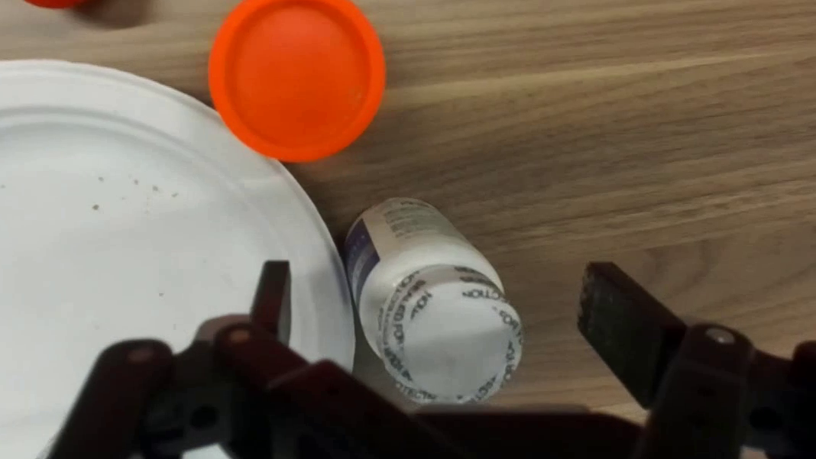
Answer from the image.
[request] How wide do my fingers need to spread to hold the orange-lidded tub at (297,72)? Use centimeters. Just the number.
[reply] 5.0
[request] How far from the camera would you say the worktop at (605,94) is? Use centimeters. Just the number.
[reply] 22.6
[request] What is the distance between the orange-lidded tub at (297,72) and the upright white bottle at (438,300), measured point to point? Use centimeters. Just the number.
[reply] 7.6
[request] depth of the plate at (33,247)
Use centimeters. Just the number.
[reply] 22.2
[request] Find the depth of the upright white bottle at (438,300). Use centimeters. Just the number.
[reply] 15.1
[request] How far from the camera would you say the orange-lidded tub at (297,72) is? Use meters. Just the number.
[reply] 0.164
